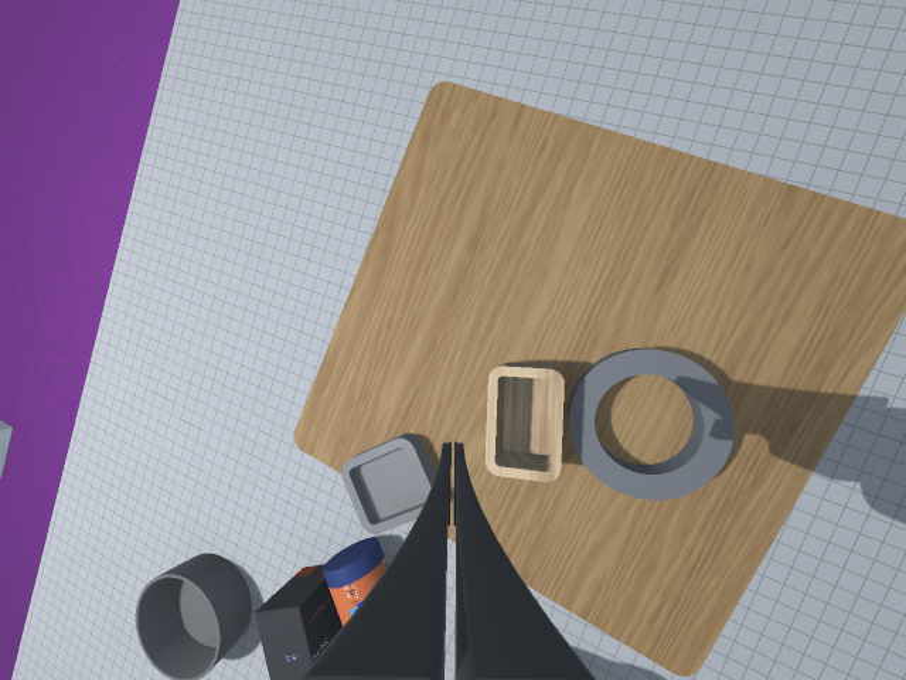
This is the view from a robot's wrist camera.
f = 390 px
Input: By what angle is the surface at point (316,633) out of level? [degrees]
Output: 90
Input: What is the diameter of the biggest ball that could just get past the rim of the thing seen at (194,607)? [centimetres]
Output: 10.0
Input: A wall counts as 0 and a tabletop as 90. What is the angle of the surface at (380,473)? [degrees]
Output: 90
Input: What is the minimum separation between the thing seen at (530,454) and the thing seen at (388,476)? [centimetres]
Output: 6.3
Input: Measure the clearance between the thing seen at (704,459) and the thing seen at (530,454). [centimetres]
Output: 0.5
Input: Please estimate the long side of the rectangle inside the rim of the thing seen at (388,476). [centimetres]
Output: 6.3
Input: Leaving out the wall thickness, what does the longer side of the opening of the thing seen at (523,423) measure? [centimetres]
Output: 6.9
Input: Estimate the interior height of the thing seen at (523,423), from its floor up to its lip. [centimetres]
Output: 4.2
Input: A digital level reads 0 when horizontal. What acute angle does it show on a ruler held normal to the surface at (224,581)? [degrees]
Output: 4
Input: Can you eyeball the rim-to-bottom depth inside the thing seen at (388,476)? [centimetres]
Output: 1.2
